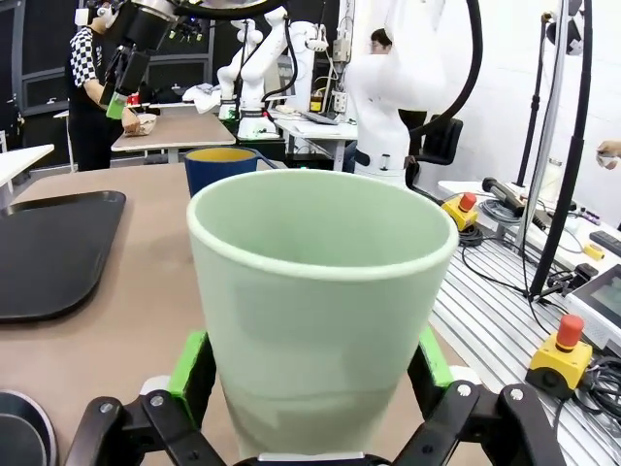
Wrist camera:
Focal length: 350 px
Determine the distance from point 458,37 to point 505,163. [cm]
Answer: 129.2 cm.
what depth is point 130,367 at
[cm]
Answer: 22.8 cm.
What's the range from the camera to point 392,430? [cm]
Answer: 20.1 cm.
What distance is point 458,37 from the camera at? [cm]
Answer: 268.1 cm.
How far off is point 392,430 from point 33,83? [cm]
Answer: 495.5 cm.
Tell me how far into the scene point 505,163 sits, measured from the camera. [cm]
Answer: 247.9 cm.
